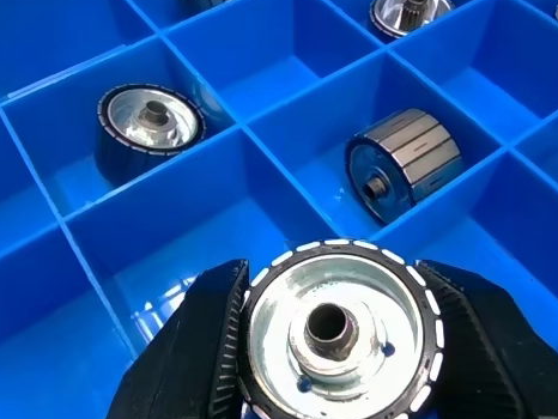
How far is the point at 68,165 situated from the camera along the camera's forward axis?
0.166 meters

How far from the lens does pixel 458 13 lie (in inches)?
6.41

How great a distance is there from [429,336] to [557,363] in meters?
0.019

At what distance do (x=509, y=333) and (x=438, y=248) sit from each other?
0.257 ft

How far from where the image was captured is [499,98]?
18.4 cm

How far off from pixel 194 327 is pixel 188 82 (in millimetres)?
103

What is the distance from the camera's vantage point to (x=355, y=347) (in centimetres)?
7.9

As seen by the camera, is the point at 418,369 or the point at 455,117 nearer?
the point at 418,369

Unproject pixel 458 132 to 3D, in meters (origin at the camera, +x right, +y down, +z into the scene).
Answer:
(0.053, -0.023, 0.141)

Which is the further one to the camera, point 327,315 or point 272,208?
point 272,208

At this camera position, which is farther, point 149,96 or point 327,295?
point 149,96

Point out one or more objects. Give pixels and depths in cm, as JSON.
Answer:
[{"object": "metal roller", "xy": [334, 338], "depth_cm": 7.8}]

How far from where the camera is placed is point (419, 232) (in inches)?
5.23

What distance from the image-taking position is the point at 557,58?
0.533ft

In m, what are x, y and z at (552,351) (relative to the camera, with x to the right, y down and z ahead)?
(0.039, 0.020, 0.067)

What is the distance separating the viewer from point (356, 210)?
157 mm

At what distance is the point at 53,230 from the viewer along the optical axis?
0.116 meters

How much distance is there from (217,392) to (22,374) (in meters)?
0.093
